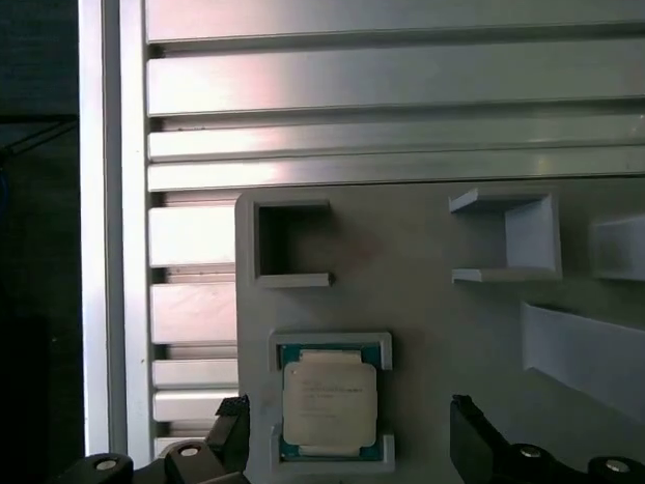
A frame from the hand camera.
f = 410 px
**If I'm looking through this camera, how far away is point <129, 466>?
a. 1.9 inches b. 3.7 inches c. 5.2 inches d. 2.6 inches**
b

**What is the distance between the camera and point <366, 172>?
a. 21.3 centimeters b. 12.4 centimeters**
a

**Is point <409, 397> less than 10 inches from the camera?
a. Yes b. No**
a

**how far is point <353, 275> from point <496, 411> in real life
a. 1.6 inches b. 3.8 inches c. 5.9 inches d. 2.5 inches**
b

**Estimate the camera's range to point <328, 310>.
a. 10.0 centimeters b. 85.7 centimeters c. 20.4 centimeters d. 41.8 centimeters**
c

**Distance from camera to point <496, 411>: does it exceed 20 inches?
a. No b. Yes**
a

